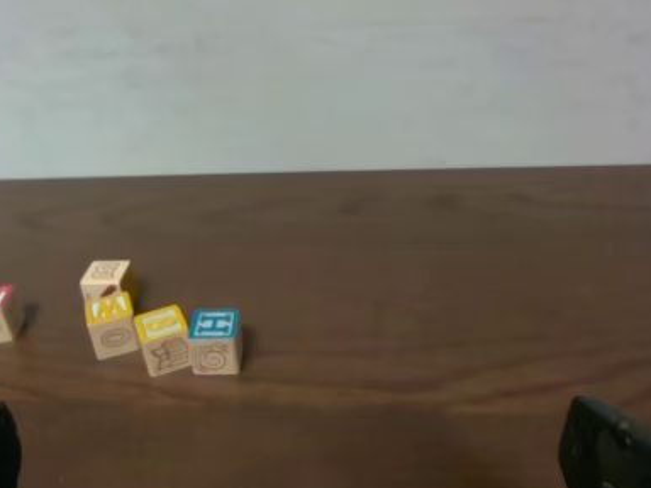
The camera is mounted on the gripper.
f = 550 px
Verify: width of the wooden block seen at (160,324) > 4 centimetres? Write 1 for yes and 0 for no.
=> 0
